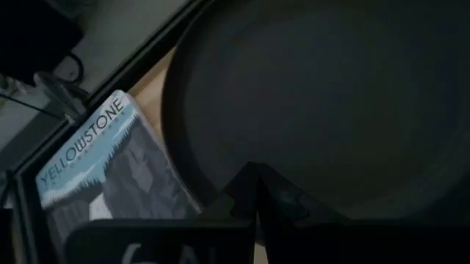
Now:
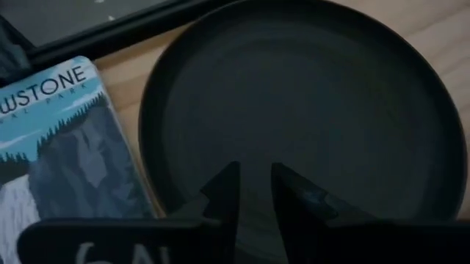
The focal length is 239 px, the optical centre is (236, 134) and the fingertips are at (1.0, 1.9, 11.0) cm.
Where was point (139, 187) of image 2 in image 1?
[178, 186]
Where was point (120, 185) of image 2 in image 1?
[163, 187]
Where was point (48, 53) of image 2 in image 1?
[95, 96]
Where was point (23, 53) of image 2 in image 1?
[81, 102]
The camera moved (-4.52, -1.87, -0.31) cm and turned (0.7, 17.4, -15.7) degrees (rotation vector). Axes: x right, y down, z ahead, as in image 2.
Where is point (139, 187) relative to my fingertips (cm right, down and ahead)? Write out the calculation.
In image 1: (178, 186)
Lens distortion: small
Without the rotation = (178, 186) rotated by (-0.7, -17.4, 15.7) degrees = (78, 166)
Disparity in x = 78 − 139 = -61 px
Pixels from centre = 78 − 236 = -158 px
Depth = (focal length × move right − pixels from centre × move ahead) / disparity = (239 × (-4.52) − (-158) × (-0.31)) / (-61) = (-1080.28 − 48.98) / (-61) = -1129.26 / (-61) = 18.5 cm
Right of the camera = (x − centre x) × depth / focal length = (139 − 236) × 18.5 / 239 = -7.5 cm
Down from the camera = (y − centre y) × depth / focal length = (187 − 134) × 18.5 / 239 = 4.1 cm
Offset = (right, down, depth) − fingertips = (-7.5, 4.1, 18.5) − (1.0, 1.9, 11.0) = (-8.5, 2.2, 7.5) cm
Between the fingers? no
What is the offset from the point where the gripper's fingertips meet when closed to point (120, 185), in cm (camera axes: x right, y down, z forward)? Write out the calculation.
In image 1: (163, 187)
Lens distortion: small
Without the rotation = (163, 187) rotated by (-0.7, -17.4, 15.7) degrees = (58, 163)
Disparity in x = 58 − 120 = -62 px
Pixels from centre = 58 − 236 = -178 px
Depth = (focal length × move right − pixels from centre × move ahead) / disparity = (239 × (-4.52) − (-178) × (-0.31)) / (-62) = (-1080.28 − 55.18) / (-62) = -1135.46 / (-62) = 18.3 cm
Right of the camera ≈ -9.1 cm
Down from the camera ≈ 4.0 cm
Offset = (right, down, depth) − fingertips = (-9.1, 4.0, 18.3) − (1.0, 1.9, 11.0) = (-10.1, 2.1, 7.3) cm
Between the fingers? no
